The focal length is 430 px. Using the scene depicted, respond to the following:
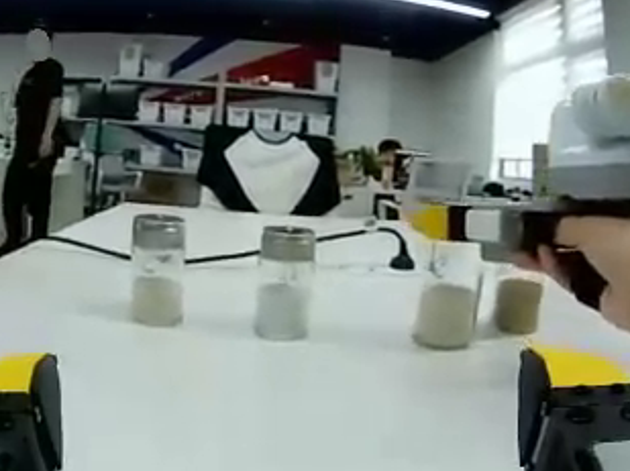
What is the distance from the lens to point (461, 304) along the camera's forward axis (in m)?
0.33

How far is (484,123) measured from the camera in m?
4.19

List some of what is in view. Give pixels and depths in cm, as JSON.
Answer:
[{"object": "seasoning bottle", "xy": [445, 296], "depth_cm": 33.5}]

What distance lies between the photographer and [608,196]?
20.4 centimetres

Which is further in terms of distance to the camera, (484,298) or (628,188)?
(484,298)

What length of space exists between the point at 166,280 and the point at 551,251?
11.04 inches

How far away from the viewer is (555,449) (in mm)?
72

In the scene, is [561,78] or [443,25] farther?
[443,25]

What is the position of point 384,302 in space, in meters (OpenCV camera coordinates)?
(0.076, 0.075, 0.465)

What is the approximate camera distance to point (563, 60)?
2889 millimetres

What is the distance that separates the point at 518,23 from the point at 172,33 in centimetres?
396.8

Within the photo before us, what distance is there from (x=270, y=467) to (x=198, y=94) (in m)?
5.08

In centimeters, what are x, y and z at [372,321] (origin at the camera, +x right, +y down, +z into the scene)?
(5.4, 8.2, 40.1)

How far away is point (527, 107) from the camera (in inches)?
136.42

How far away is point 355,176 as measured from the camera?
3172 mm

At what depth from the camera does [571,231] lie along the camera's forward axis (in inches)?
8.58

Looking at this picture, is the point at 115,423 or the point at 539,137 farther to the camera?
the point at 539,137

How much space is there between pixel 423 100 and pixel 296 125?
1.63 meters
